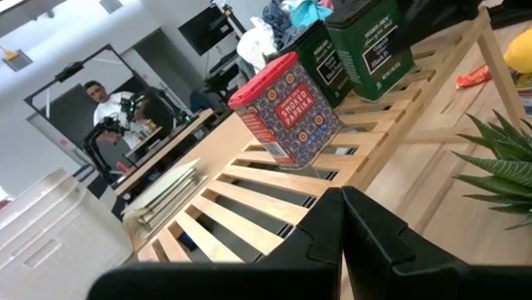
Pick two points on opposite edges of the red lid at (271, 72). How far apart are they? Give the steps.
Actual size: about 7.4 cm
Edge pixels: (231, 108), (295, 52)
Apparent size = sqrt((295 - 231)^2 + (108 - 52)^2) = 85 px
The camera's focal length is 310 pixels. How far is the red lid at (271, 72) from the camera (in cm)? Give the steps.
Depth = focal length * actual size / apparent size = 310 * 7.4 / 85 = 27.0 cm
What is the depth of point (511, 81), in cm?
34.6
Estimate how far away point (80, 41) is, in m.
4.095
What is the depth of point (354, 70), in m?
0.272
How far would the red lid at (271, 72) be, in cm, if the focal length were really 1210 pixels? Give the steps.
Depth = focal length * actual size / apparent size = 1210 * 7.4 / 85 = 105.3 cm
